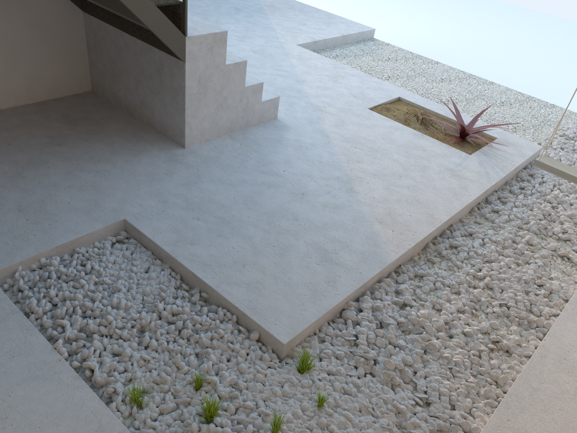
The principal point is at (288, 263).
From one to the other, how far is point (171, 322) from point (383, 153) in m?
2.23

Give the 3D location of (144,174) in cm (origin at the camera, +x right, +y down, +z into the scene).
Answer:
(-90, -55, 310)

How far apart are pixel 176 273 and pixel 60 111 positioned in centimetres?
187

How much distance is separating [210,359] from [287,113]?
8.56 feet

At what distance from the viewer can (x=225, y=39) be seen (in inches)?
126

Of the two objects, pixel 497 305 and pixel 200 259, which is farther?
pixel 497 305

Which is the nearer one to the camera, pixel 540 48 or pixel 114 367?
pixel 114 367

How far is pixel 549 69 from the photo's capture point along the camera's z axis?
911 centimetres

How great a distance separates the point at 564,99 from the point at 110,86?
7139mm

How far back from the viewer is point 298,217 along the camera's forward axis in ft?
9.72

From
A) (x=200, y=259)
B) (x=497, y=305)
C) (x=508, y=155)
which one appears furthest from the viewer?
(x=508, y=155)

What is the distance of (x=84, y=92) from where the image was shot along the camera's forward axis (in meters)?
3.90

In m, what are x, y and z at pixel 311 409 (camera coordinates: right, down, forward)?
(0.10, 0.60, 2.04)

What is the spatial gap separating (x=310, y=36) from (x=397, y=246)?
13.2 feet

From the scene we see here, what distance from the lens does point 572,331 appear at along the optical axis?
2606 millimetres

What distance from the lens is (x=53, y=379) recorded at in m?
1.97

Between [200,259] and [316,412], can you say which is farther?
[200,259]

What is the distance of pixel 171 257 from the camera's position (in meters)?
2.55

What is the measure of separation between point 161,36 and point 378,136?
188cm

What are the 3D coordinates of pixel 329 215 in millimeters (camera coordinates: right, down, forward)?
(252, -295, 3030)

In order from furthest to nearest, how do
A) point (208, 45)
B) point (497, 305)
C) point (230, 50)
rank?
1. point (230, 50)
2. point (208, 45)
3. point (497, 305)

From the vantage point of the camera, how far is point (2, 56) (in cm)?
333

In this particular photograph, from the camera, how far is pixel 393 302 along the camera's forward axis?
2.63 m
